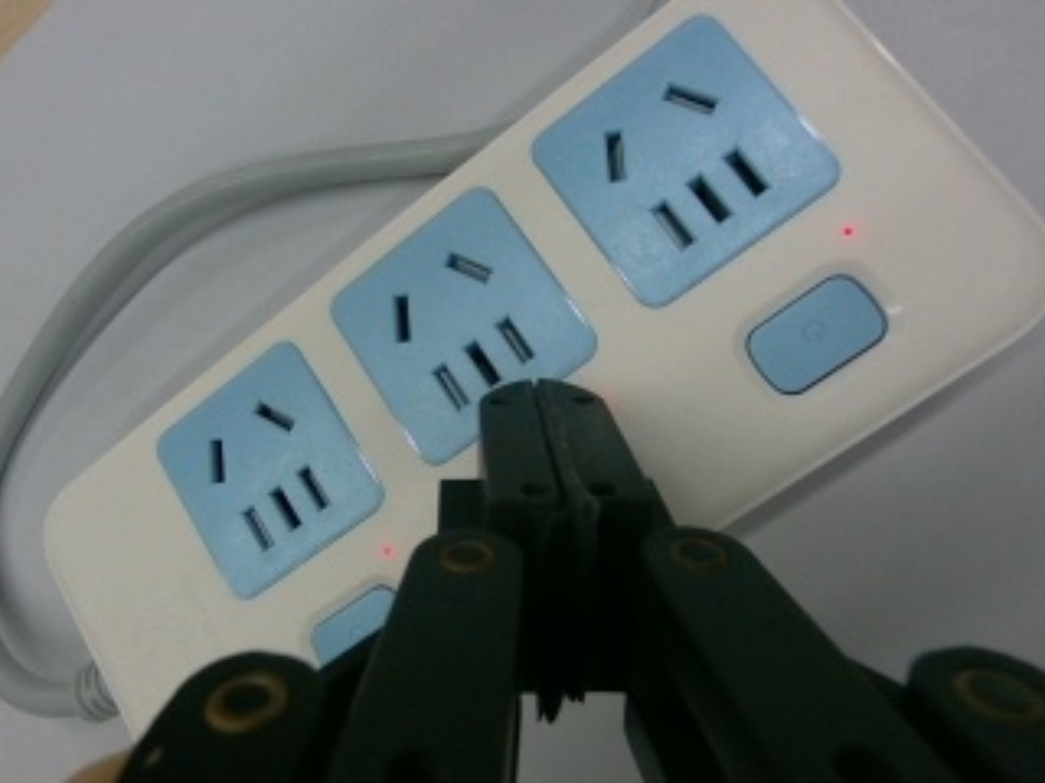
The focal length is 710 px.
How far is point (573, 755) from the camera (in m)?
0.13
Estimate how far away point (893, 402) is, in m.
0.10
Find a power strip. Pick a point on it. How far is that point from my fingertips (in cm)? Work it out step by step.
Where the fingertips would meet: pixel (540, 439), depth ≈ 11.4 cm
Power strip: pixel (733, 243), depth ≈ 10.4 cm
Forward = object depth − fingertip depth = 10.4 − 11.4 = -1.0 cm
Right of the fingertips ≈ 2.8 cm
Down from the fingertips ≈ -2.9 cm
Straight-line distance = √(forward² + right² + down²) = √((-1.0)² + 2.8² + (-2.9)²) = 4.2 cm
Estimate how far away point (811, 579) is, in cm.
12.6
